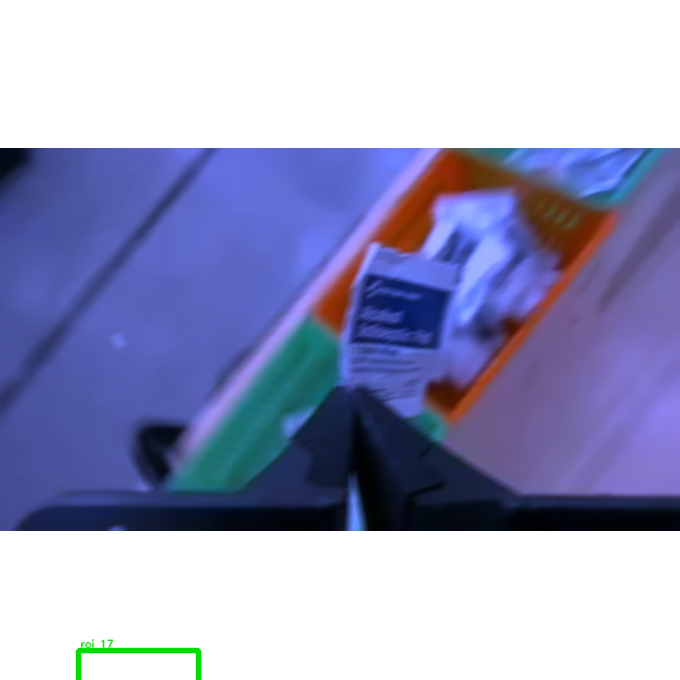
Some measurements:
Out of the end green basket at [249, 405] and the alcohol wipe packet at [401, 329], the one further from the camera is the end green basket.
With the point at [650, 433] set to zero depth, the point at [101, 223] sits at 59.4 inches.
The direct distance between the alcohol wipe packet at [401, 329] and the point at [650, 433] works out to 8.7 inches.
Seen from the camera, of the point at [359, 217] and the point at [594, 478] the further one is the point at [359, 217].
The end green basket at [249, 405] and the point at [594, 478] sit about 8.5 inches from each other.
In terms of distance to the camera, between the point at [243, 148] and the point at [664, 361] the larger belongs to the point at [243, 148].
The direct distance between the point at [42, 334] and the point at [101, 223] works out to 21.2 inches.
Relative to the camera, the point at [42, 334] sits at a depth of 65.9 inches.
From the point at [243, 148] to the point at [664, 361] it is 65.4 inches.
